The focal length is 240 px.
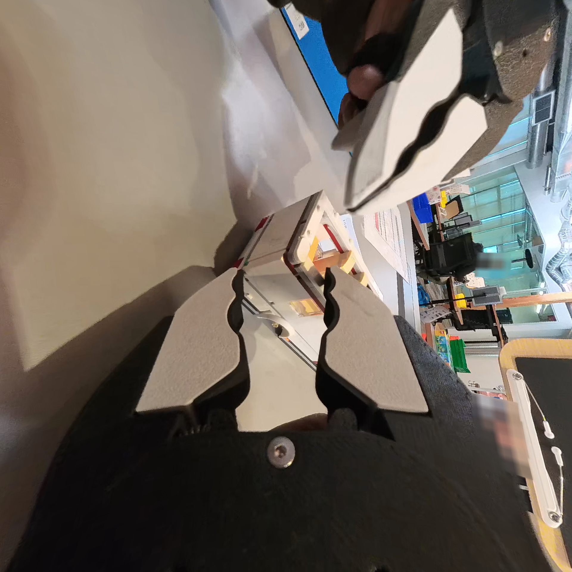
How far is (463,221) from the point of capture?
467.1 centimetres

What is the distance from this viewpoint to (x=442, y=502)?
4.3 centimetres

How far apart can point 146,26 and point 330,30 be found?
5.07 inches

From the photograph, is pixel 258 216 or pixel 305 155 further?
pixel 305 155

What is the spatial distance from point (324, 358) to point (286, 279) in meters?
0.067

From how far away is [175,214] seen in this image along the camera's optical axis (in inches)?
5.78

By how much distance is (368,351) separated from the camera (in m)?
0.077

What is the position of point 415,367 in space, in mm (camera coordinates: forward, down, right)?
(73, 25, 39)

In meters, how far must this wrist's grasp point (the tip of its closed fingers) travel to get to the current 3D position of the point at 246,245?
0.044

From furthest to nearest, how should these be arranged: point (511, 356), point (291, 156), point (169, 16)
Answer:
point (511, 356) → point (291, 156) → point (169, 16)

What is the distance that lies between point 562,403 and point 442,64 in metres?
0.561

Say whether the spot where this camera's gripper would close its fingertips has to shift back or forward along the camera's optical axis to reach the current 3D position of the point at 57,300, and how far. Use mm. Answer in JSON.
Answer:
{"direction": "back", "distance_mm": 46}

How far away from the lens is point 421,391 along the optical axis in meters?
0.066

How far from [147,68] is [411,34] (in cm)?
15.0

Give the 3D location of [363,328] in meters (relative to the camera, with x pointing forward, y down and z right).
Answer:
(0.087, 0.015, 0.028)

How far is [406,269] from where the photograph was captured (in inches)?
24.10

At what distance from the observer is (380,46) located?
0.124m

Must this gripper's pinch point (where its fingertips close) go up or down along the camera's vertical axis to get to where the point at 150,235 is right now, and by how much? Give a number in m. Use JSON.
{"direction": "up", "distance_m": 0.020}

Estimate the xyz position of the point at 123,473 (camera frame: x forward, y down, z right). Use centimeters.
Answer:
(4.7, 3.7, -3.2)

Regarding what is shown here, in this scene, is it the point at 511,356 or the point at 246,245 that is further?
the point at 511,356

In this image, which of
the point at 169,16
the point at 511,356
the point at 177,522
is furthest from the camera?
the point at 511,356

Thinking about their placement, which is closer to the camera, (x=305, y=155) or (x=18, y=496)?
(x=18, y=496)

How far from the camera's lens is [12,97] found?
0.325 ft

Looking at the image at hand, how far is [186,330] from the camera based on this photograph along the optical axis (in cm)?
8.6

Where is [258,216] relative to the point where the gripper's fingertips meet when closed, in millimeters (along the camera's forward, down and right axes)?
(63, -52, -23)

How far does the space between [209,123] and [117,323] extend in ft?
0.519

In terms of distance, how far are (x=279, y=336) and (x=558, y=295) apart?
288.14 inches
